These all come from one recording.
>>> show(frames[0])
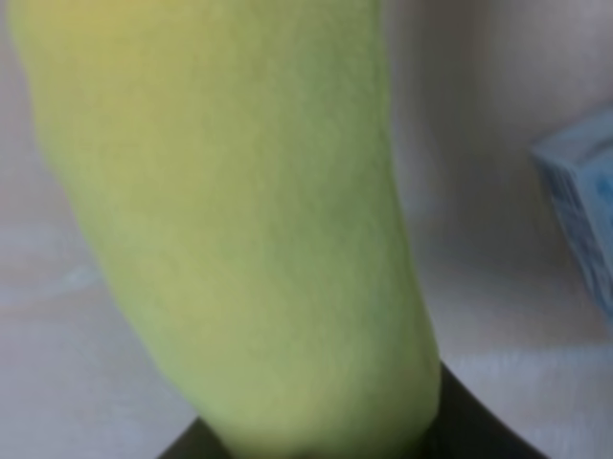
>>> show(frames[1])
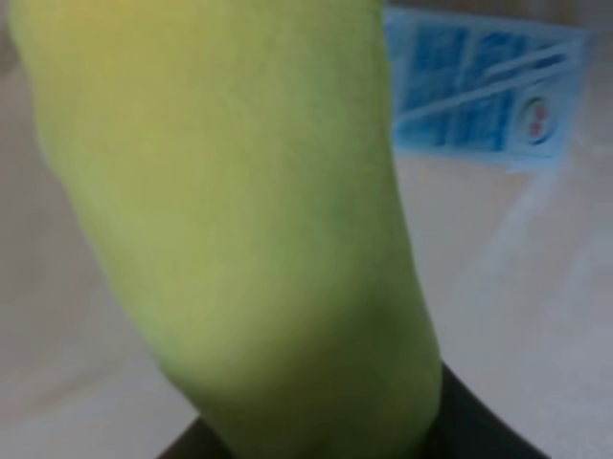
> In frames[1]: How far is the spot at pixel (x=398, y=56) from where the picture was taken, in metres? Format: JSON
{"result_m": 0.284}
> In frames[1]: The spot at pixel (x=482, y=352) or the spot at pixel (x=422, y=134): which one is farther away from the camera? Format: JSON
{"result": "spot at pixel (x=482, y=352)"}
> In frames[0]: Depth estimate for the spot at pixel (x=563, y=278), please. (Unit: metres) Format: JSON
{"result_m": 0.269}
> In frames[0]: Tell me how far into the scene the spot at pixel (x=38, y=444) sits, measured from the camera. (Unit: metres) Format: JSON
{"result_m": 0.282}
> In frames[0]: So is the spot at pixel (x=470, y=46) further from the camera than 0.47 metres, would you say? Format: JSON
{"result": false}
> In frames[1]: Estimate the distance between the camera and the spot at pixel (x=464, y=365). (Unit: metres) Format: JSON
{"result_m": 0.341}
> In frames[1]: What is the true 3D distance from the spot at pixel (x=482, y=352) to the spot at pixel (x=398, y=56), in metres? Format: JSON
{"result_m": 0.175}
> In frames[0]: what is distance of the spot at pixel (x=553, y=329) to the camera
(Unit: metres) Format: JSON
{"result_m": 0.277}
